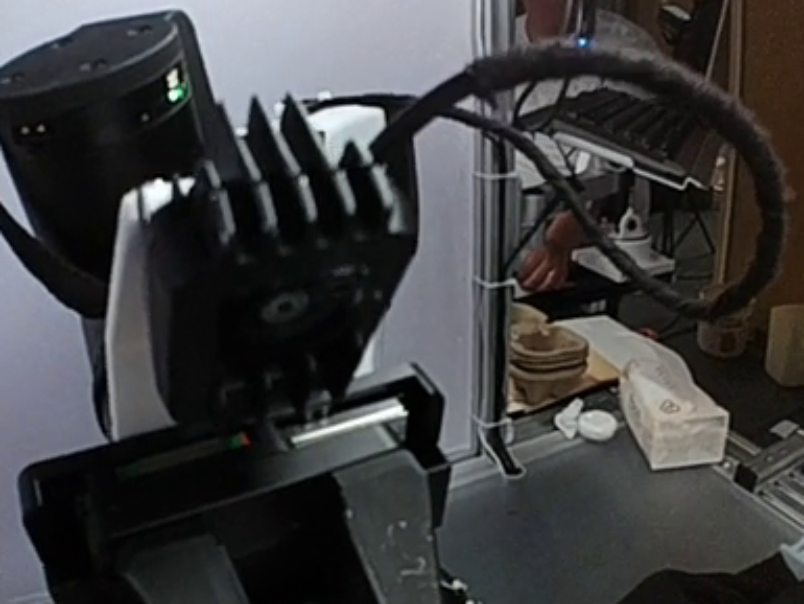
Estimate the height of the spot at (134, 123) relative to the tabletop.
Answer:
462 mm
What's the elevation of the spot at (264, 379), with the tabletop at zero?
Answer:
429 mm
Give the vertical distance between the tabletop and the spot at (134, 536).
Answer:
394 mm
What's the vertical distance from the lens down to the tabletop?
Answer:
479 mm
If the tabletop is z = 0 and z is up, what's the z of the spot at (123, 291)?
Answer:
440 mm
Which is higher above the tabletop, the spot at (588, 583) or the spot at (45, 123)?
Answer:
the spot at (45, 123)
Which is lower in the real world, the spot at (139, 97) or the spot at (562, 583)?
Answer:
the spot at (562, 583)
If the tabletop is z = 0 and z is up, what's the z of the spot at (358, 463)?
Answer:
395 mm
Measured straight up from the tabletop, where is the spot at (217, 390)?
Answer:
428 mm
